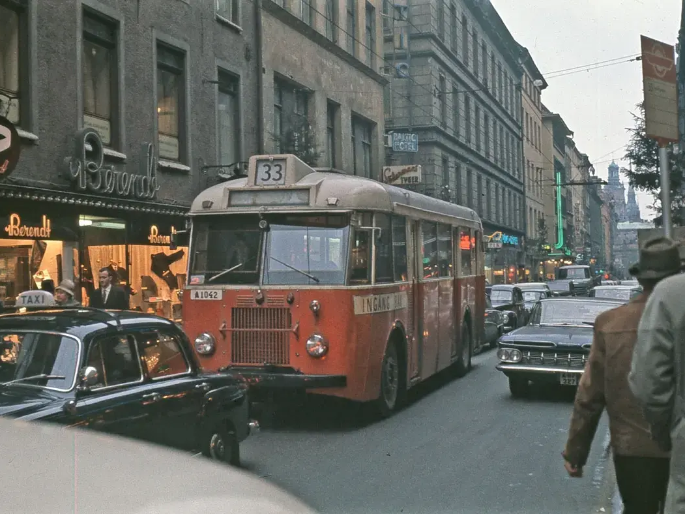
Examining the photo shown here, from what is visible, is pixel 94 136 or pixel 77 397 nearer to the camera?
pixel 77 397

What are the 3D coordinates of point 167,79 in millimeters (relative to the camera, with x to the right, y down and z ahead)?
(-3912, -3978, 20539)

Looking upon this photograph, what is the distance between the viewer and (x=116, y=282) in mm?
18208

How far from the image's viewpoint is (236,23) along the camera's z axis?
77.4 ft

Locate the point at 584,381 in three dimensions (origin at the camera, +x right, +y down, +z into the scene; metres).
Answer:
(1.23, 0.63, 4.66)

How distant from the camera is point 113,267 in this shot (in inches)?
714

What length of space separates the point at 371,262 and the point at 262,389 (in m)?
2.01

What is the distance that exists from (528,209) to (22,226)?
62546 millimetres

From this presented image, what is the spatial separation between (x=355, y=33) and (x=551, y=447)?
80.5 feet

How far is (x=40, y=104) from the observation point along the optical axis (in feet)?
51.9

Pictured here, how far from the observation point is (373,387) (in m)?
11.1

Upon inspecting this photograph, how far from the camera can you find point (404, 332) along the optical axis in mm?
12341

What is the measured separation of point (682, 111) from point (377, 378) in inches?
2436

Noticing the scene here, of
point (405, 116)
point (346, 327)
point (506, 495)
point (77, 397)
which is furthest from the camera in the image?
point (405, 116)

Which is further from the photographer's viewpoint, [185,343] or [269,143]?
[269,143]

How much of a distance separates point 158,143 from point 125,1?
3.02 m

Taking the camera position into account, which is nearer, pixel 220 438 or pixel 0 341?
pixel 0 341

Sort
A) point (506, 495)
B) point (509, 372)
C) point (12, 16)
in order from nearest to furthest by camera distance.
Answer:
point (506, 495) < point (509, 372) < point (12, 16)

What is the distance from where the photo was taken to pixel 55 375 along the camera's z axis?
607 cm

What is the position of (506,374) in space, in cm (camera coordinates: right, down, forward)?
(233, 167, 1312)

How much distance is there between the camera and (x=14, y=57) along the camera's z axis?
15.5 meters

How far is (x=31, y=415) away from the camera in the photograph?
219 inches

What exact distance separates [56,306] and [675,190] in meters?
37.7
